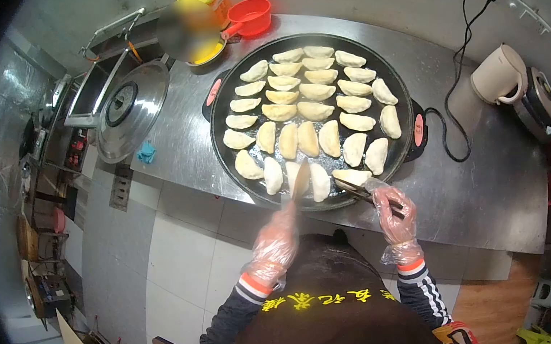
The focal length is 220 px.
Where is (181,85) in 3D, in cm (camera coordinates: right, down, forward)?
(-37.9, -34.0, 77.3)

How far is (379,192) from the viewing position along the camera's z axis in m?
0.349

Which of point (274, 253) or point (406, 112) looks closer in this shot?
point (274, 253)

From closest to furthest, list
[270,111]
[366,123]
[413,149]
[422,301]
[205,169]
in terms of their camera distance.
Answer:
[422,301] < [413,149] < [366,123] < [270,111] < [205,169]

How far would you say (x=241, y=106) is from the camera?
2.030 ft

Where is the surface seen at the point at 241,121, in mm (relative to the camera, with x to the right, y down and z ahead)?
(-96, -140, 603)

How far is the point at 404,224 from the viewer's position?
32.2cm

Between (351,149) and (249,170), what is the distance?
0.267m

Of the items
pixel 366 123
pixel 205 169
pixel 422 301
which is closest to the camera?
pixel 422 301

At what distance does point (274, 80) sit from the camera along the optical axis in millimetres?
616

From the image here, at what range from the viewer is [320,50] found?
60.5 centimetres

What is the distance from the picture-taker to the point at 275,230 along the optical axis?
0.371 metres

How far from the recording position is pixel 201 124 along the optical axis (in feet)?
2.311

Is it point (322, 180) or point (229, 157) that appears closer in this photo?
point (322, 180)

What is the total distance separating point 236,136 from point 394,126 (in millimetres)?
429

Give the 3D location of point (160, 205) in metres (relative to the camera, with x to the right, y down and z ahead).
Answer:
(-0.880, 0.239, 1.507)

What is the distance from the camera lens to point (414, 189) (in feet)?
1.781

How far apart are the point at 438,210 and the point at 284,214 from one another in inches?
18.54

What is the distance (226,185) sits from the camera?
2.125ft

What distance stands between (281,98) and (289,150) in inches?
6.32

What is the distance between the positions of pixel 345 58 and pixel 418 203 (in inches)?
19.37

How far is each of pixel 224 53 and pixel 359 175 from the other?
0.674 meters

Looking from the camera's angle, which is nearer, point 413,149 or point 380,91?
point 413,149
